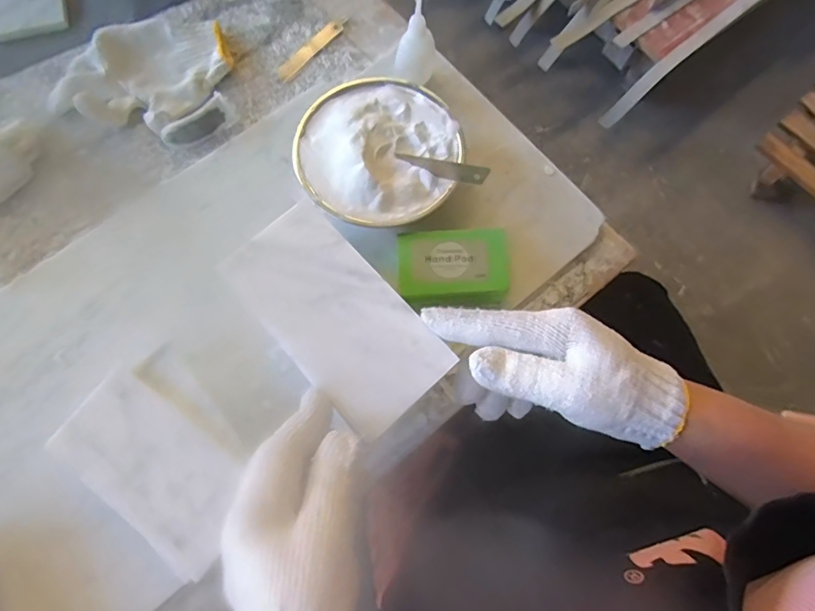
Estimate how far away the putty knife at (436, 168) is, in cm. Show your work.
Opposite edges: (394, 156), (489, 173)
Real span across the view ≈ 8.5 cm
Apparent span = √((489 - 394)² + (173 - 156)²) = 97 px
Focal length ≈ 500 px
Distance from the camera = focal length × real span / apparent span = 500 × 8.5 / 97 = 43.8 cm
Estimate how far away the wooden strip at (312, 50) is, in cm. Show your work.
Opposite edges: (280, 79), (345, 18)
Real span across the view ≈ 9.4 cm
Apparent span = √((345 - 280)² + (79 - 18)²) = 89 px
Distance from the camera = focal length × real span / apparent span = 500 × 9.4 / 89 = 52.8 cm
